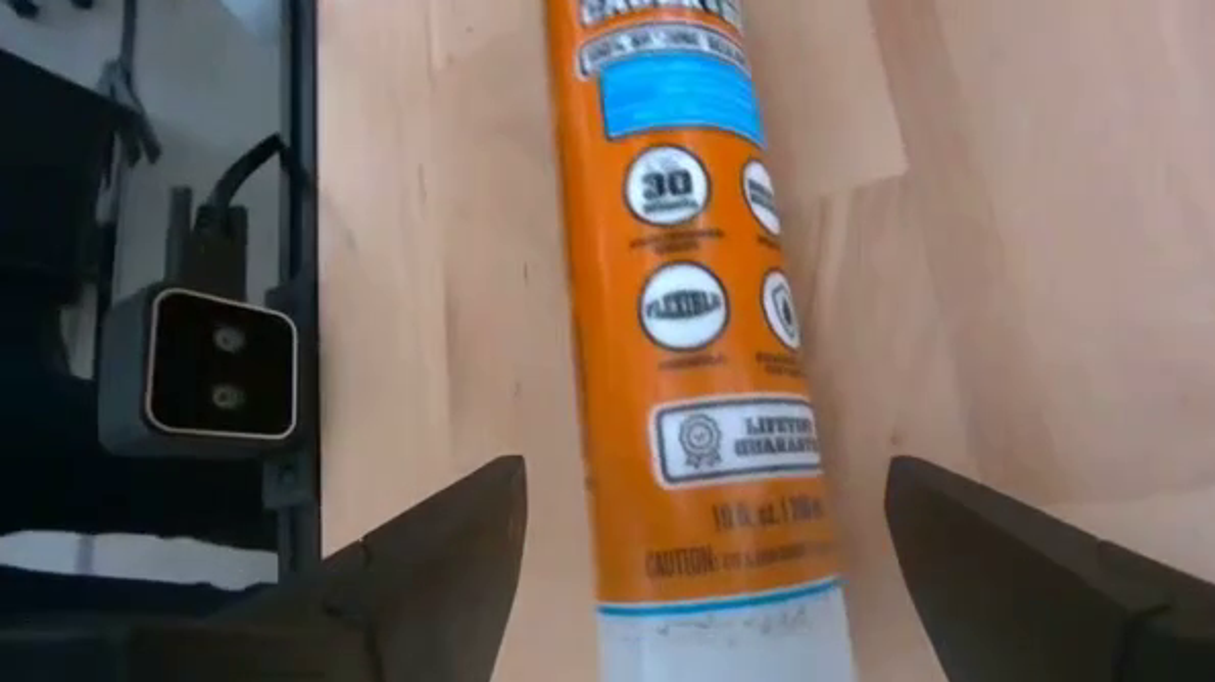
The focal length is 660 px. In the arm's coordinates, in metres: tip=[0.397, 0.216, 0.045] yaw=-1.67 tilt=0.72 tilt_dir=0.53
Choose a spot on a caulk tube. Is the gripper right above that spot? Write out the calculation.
Caulk tube: pixel (723, 621)
Going straight down, the gripper lands at: (720, 484)
Offset right in the image ≈ -0.001 m
Offset up in the image ≈ -0.022 m
Image right, in the arm's axes = (cos(yaw), sin(yaw)) = (cos(-1.67), sin(-1.67)) = (-0.099, -0.995)
Image up, in the arm's axes = (-sin(yaw), cos(yaw)) = (0.995, -0.099)
Move = offset right × image right + offset up × image up = -0.001 × (-0.099, -0.995) + (-0.022) × (0.995, -0.099) = (-0.022, 0.003) m
New position = tip + move = (0.397, 0.216) + (-0.022, 0.003) = (0.375, 0.219) m
Length of the move = √((-0.022)² + 0.003²) = 0.022 m
Lined up (within 0.02 m)? 0.022 ≥ 0.02, so no
